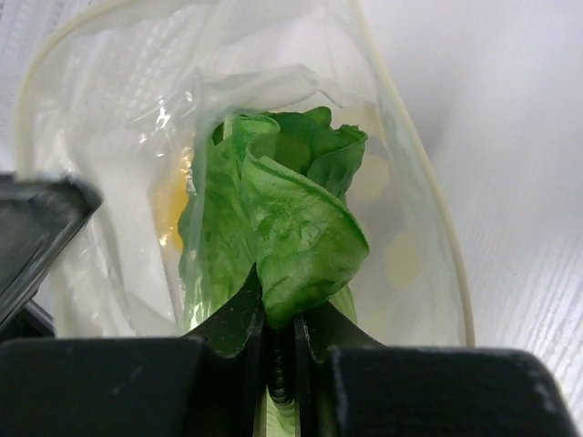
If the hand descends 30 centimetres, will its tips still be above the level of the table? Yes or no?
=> No
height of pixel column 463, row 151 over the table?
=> 0.0 centimetres
